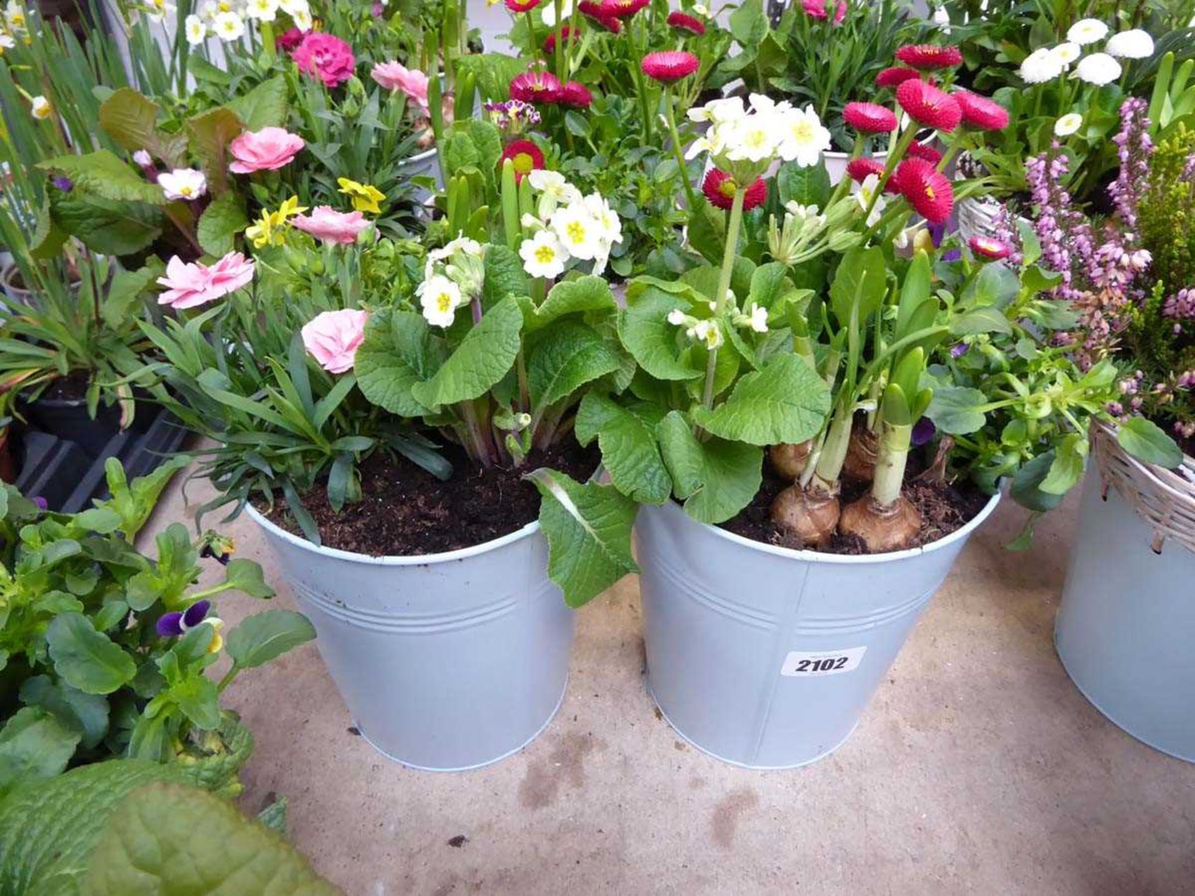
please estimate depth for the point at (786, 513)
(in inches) Estimated at 27.3 inches.
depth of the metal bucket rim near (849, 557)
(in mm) It's 655 millimeters away.
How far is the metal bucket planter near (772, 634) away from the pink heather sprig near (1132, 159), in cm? Close to 42.1 centimeters.
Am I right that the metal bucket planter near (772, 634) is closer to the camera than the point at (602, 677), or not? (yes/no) yes
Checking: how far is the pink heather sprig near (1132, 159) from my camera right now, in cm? About 77.7 centimeters.
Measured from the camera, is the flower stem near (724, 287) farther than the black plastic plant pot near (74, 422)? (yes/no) no
